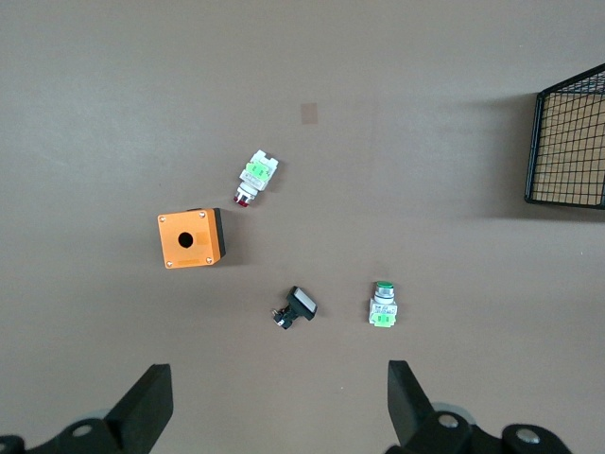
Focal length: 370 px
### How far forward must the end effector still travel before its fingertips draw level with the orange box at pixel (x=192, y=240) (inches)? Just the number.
14.2

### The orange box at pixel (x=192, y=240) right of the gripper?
Nope

